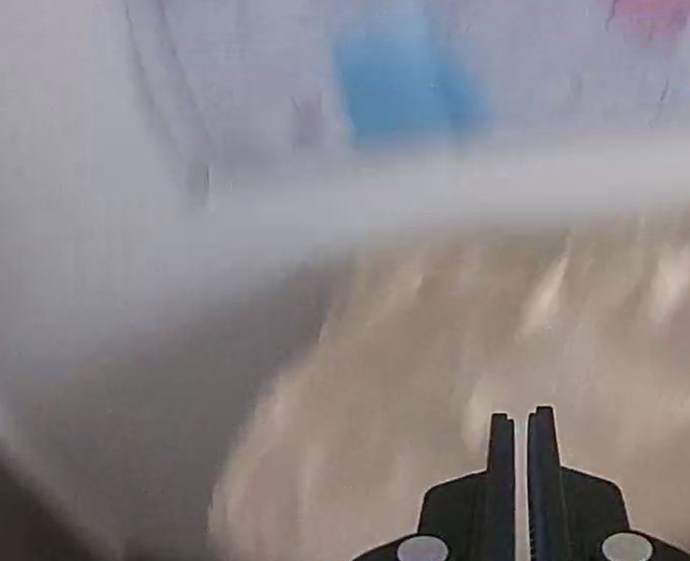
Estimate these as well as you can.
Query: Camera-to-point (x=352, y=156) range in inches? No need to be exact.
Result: 18 inches.
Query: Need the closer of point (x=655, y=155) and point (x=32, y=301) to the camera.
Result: Point (x=655, y=155).
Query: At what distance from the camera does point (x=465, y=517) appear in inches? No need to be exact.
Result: 4 inches.
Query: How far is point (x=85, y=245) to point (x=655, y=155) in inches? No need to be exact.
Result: 22 inches.
